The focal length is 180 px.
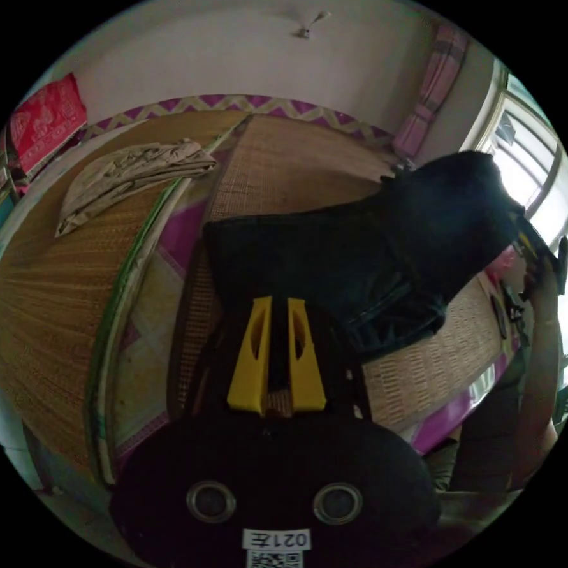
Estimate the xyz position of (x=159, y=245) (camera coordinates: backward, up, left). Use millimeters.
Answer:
(-301, 79, 244)

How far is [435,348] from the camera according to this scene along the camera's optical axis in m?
0.285

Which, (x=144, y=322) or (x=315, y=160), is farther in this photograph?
(x=315, y=160)

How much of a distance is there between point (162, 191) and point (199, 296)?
0.313m

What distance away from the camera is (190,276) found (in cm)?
27.5

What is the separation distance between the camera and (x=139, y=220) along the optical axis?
294mm

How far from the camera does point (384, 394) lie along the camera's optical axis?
22.1 centimetres

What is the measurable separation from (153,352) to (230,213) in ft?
0.999

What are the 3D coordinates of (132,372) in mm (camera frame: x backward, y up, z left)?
(-179, -121, 216)

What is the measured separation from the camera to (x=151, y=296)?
0.246 m

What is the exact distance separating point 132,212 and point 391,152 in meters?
2.321

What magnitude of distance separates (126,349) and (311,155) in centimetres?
91.1

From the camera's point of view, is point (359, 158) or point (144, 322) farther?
point (359, 158)

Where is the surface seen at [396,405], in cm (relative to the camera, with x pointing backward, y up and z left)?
(-21.2, -19.0, -18.3)

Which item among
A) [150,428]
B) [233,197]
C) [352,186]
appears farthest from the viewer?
[352,186]

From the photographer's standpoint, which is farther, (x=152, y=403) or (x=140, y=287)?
(x=140, y=287)

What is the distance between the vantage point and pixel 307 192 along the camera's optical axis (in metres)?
0.480

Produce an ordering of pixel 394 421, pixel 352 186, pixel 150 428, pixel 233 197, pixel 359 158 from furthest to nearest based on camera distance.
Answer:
1. pixel 359 158
2. pixel 352 186
3. pixel 233 197
4. pixel 394 421
5. pixel 150 428

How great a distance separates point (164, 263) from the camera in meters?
0.283

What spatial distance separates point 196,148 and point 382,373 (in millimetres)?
761

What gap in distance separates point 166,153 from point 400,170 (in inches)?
33.98

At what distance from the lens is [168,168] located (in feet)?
1.220

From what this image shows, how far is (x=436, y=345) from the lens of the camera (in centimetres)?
29.0
